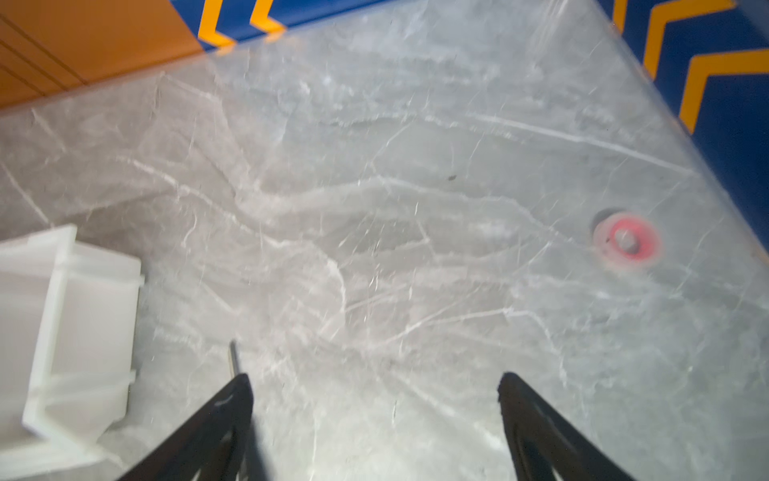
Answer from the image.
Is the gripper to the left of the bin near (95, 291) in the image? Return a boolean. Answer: false
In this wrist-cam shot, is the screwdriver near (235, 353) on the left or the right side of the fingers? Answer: left
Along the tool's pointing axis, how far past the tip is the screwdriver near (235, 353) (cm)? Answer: 12.6 cm
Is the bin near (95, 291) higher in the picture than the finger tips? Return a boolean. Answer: true
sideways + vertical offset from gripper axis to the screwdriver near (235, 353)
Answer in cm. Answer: left by 14.2 cm, then down by 12.6 cm
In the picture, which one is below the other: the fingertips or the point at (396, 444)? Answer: the point at (396, 444)
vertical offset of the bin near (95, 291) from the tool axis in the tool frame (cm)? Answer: down by 6.6 cm
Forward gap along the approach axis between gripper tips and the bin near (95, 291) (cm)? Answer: 13.8 cm
